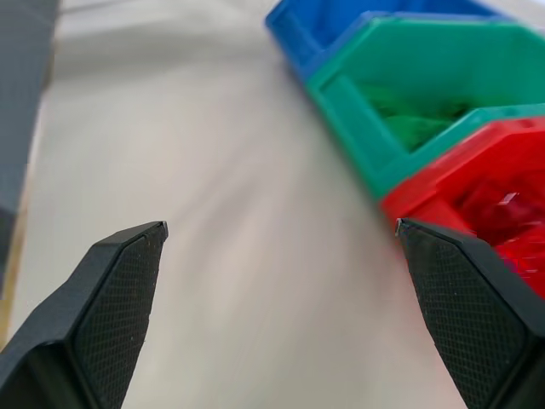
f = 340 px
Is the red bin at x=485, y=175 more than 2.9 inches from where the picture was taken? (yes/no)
Yes
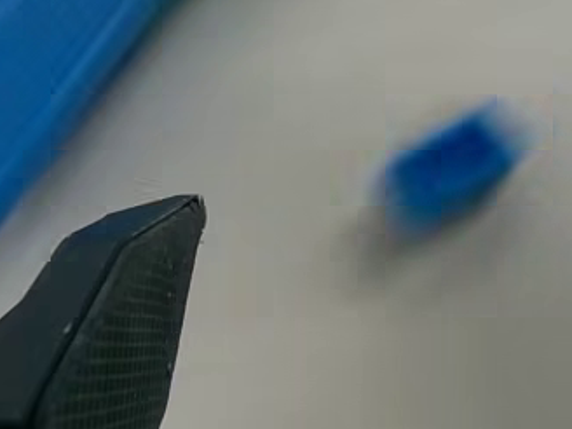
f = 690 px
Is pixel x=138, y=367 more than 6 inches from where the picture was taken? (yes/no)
No
